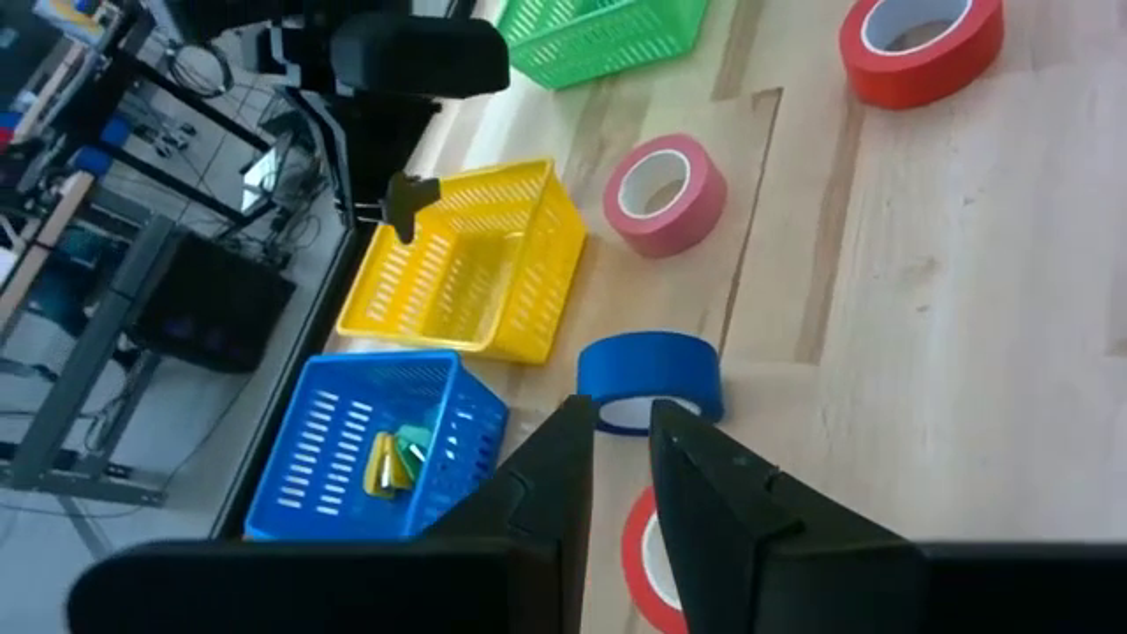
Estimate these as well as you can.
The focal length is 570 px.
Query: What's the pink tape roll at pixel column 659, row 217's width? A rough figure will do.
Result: Something like 6 cm.
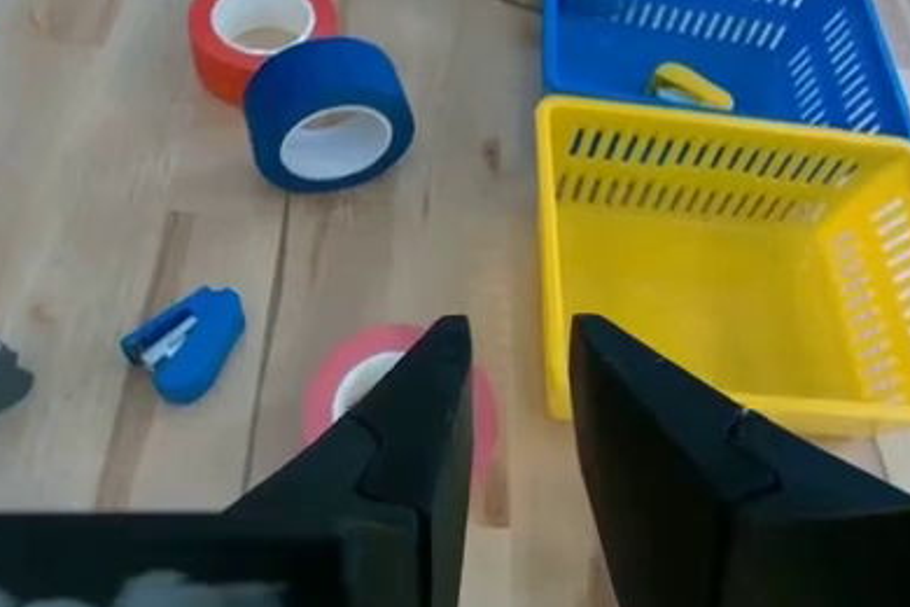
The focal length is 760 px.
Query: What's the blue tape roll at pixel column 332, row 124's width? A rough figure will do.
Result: Something like 6 cm.
